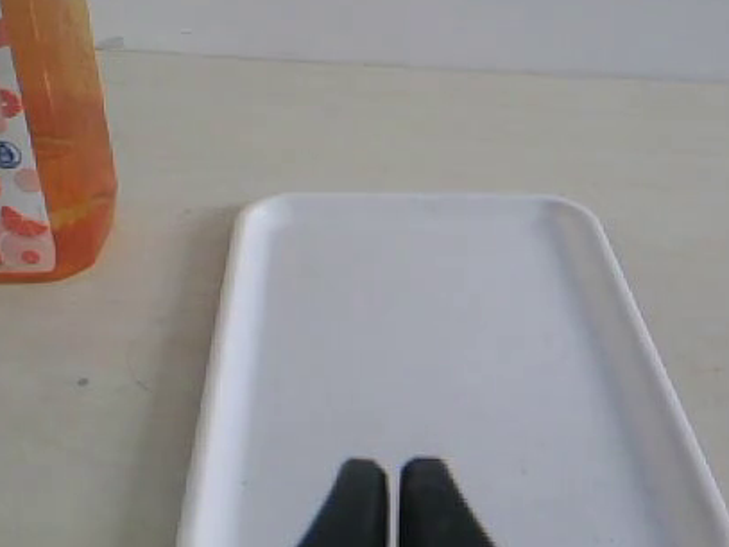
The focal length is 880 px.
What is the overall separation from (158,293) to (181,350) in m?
0.05

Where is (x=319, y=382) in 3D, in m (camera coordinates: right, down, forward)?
(-0.019, 0.048, 0.384)

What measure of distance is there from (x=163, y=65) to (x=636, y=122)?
13.36 inches

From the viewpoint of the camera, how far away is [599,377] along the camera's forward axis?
390 millimetres

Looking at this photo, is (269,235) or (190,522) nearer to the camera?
(190,522)

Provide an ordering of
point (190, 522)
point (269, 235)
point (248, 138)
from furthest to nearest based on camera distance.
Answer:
point (248, 138) → point (269, 235) → point (190, 522)

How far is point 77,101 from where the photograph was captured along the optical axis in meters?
0.42

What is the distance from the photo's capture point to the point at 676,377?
39.3 centimetres

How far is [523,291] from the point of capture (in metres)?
0.44

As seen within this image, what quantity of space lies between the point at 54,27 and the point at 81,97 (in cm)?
3.9

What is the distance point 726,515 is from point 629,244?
187 millimetres

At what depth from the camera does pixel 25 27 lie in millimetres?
372

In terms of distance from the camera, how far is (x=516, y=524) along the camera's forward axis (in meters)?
0.32

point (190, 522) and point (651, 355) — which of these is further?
point (651, 355)

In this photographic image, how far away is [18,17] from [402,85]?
32.1cm

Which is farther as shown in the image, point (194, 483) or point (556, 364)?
point (556, 364)

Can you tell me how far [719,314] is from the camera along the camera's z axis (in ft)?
1.41

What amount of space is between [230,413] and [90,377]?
67 mm

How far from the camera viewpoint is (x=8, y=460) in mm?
349

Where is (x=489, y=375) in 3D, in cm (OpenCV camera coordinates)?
(5.6, 4.5, 38.9)

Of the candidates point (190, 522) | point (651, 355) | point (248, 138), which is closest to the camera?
point (190, 522)

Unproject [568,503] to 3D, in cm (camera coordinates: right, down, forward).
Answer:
(7.8, 8.7, 33.3)

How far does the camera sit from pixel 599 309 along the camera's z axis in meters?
0.43
